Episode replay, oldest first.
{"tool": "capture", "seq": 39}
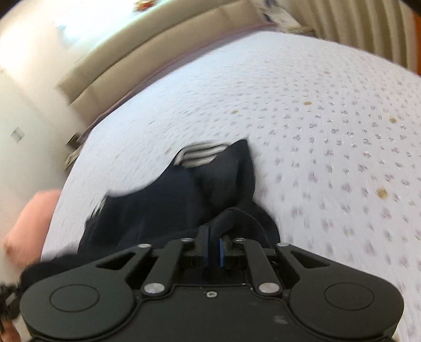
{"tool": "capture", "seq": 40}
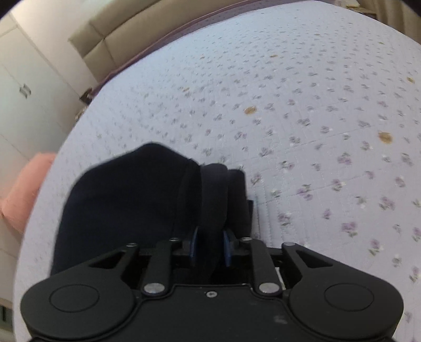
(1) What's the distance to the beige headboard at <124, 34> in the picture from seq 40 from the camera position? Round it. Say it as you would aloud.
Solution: Forty-two inches
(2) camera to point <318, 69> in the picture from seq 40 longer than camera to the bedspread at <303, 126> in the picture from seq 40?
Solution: Yes
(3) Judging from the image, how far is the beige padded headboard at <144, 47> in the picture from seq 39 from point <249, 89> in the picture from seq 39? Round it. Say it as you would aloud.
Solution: Fifty-one inches
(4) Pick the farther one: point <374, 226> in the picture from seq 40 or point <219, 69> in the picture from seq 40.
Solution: Point <219, 69> in the picture from seq 40
